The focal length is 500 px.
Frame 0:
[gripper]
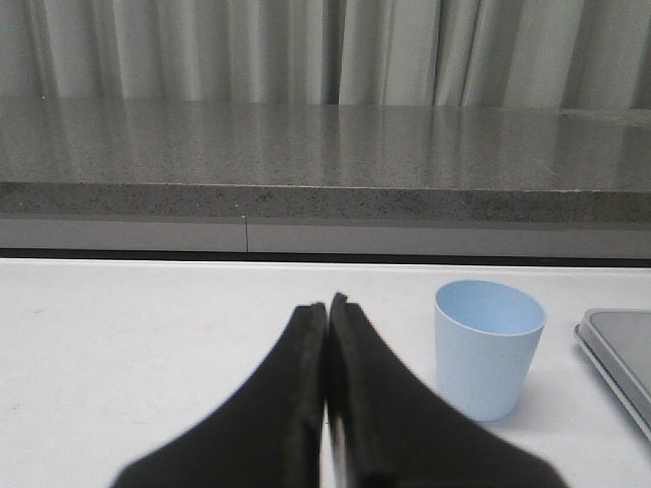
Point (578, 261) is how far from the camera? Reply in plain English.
That's 24.0 in.

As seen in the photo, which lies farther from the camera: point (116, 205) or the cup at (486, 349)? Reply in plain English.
Point (116, 205) is deeper.

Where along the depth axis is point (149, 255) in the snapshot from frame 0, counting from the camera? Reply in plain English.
23.4 in, roughly.

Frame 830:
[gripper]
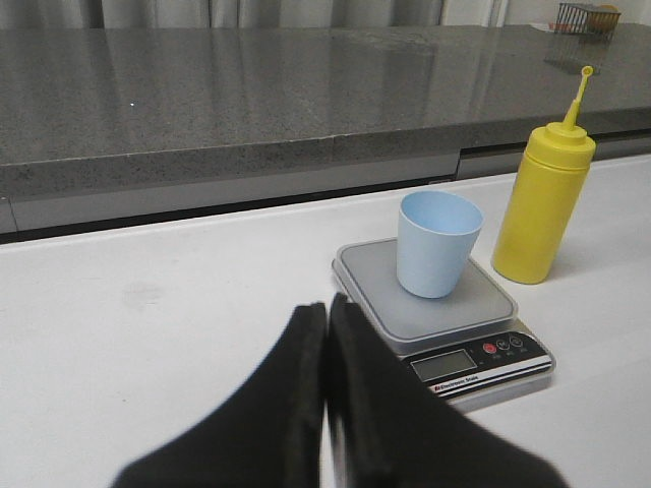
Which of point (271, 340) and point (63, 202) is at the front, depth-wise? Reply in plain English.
Looks like point (271, 340).

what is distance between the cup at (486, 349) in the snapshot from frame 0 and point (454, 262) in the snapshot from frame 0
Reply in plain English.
I'd say 10.9 in.

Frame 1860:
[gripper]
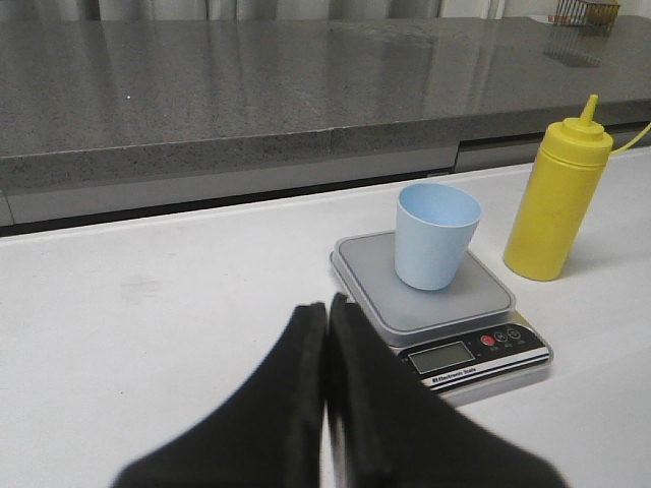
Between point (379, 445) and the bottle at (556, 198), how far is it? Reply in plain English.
About 19.2 in apart.

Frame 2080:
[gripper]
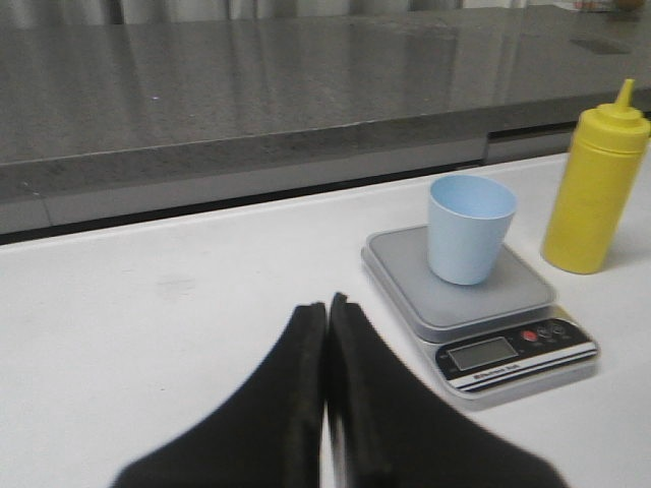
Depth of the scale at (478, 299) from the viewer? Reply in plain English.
The scale at (478, 299) sits about 17.7 in away.

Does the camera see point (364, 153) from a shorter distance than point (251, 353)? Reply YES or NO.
NO

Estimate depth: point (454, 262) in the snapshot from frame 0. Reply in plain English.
About 23.8 in from the camera.

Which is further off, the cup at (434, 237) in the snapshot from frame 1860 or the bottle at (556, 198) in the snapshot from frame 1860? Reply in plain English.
Farther: the bottle

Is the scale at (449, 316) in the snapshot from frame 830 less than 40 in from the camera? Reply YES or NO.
YES

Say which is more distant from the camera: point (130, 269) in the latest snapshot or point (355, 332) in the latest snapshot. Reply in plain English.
It's point (130, 269) in the latest snapshot.

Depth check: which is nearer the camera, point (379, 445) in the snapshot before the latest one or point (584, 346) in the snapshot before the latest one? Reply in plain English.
Point (379, 445) in the snapshot before the latest one is nearer the lens.

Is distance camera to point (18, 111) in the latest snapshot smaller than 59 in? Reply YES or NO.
YES

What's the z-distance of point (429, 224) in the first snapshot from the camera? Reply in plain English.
Close to 23.0 in.

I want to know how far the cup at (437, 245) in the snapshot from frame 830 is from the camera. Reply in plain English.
It's roughly 16.9 in from the lens.

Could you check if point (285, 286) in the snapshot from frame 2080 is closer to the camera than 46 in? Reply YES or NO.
YES

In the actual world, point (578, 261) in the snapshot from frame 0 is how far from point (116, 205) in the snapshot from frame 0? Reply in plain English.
That's roughly 21.6 in.

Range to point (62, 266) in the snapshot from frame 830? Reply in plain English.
That's 21.0 in.

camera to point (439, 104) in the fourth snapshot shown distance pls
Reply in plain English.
Looks like 27.2 in.

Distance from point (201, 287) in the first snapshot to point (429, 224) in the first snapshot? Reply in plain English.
Looks like 10.5 in.

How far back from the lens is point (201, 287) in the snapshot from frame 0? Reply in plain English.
Close to 21.1 in.

